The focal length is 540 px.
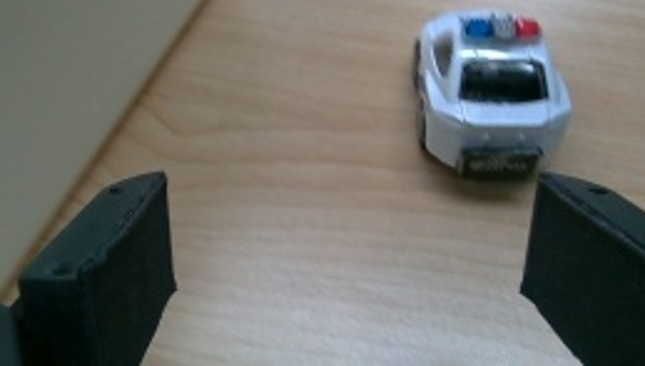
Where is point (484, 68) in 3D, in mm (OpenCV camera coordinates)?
(45, -32, 151)

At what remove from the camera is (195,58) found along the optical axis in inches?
8.18

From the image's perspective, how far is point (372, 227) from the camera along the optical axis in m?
0.16

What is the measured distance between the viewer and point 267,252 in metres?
0.16

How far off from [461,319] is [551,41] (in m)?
0.12

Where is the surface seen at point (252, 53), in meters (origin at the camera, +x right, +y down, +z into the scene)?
(-0.027, -0.050, 0.207)

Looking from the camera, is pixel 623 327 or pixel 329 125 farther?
pixel 329 125

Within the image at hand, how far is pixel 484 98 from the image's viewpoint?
151 mm

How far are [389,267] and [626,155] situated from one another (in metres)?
0.08

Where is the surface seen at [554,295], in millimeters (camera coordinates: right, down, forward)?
(38, 19, 91)

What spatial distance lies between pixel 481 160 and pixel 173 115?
107 mm

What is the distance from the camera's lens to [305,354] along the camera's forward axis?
0.14 m

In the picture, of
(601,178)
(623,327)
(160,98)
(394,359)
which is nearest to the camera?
(623,327)

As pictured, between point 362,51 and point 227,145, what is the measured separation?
0.06 metres

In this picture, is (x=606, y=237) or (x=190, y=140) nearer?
(x=606, y=237)

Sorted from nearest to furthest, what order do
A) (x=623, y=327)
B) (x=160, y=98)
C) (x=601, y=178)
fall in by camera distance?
(x=623, y=327) < (x=601, y=178) < (x=160, y=98)

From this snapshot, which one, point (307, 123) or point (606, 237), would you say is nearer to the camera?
point (606, 237)

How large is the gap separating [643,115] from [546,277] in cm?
11.5

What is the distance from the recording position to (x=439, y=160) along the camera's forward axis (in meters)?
0.16

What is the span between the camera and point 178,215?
0.17 metres

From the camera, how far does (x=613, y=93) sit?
0.606ft

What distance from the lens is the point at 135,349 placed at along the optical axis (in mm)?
79

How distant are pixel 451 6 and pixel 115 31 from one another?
127 mm
